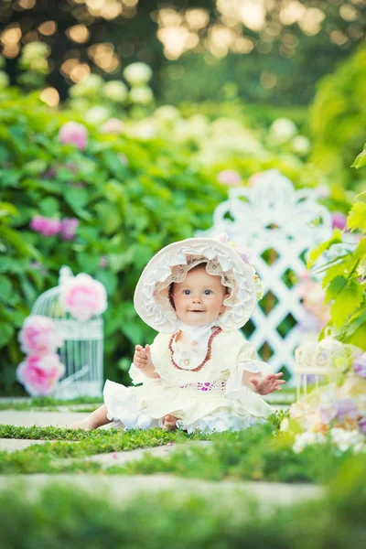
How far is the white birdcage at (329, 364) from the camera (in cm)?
316.2
